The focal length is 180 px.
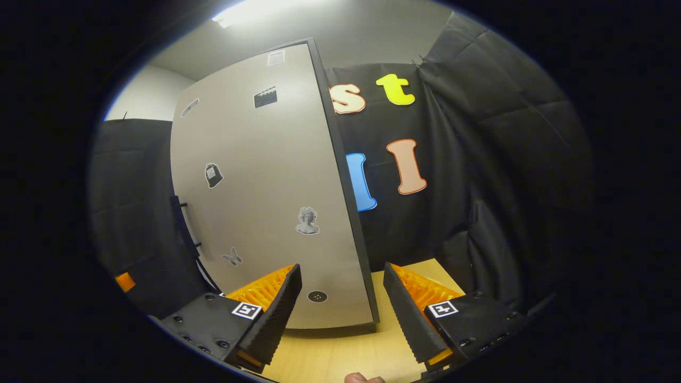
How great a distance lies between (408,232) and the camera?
0.806 meters

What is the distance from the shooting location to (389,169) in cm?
76.9

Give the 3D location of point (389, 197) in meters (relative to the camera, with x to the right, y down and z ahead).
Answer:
(0.226, 0.007, 0.781)

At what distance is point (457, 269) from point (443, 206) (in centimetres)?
44.2

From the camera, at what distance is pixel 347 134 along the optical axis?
736mm

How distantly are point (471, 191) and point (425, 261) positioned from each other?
0.470 m

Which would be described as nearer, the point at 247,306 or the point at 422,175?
the point at 247,306

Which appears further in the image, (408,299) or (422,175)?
(422,175)

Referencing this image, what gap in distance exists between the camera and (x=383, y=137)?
2.473 feet

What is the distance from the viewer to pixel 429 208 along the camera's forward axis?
80.9 centimetres

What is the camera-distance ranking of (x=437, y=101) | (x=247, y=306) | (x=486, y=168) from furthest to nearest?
1. (x=437, y=101)
2. (x=486, y=168)
3. (x=247, y=306)

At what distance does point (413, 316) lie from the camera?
6.5 cm

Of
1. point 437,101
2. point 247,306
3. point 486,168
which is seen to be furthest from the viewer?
point 437,101

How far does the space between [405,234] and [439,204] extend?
26.3 cm

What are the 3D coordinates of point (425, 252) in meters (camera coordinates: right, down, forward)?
(0.482, 0.369, 0.835)

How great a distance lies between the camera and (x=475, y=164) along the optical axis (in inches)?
24.16

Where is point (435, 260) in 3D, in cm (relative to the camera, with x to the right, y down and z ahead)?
(46.0, 36.1, 68.5)

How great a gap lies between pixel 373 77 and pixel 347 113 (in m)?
0.341

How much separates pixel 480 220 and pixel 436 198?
0.933 feet

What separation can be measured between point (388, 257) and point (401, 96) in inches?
38.84

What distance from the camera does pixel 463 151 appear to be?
0.676 metres

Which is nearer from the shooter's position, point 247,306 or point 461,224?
point 247,306

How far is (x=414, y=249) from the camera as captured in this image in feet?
2.691
